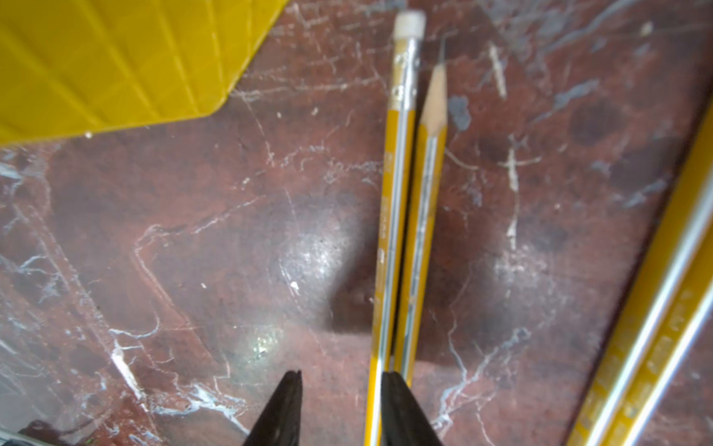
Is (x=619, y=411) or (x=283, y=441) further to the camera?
(x=619, y=411)

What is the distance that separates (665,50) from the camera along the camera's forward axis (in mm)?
62

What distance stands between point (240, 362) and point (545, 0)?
6.32 inches

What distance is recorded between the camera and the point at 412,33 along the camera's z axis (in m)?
0.07

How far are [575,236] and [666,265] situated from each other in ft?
0.06

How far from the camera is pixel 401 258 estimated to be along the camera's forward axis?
90mm

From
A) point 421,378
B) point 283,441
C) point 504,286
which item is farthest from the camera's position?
point 421,378

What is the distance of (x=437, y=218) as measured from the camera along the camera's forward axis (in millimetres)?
85

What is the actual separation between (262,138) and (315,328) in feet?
0.23

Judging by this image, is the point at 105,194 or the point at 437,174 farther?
the point at 105,194

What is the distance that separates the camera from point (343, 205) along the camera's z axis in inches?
3.54

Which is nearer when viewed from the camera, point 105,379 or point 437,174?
point 437,174

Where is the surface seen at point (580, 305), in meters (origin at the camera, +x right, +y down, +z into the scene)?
(0.066, 0.023, 0.085)

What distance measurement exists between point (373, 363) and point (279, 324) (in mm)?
42

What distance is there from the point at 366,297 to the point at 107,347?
0.548ft

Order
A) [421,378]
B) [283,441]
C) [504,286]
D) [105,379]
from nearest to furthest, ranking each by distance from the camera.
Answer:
[283,441]
[504,286]
[421,378]
[105,379]

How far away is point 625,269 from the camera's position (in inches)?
3.11

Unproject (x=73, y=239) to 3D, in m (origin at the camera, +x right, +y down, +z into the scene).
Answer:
(-0.139, 0.008, 0.128)

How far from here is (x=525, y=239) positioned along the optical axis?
8.2 cm

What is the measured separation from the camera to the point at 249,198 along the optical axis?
9.7 centimetres

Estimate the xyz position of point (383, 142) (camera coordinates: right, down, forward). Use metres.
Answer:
(0.007, -0.021, 0.080)

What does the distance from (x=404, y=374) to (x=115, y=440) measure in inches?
9.69

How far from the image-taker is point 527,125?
0.07m
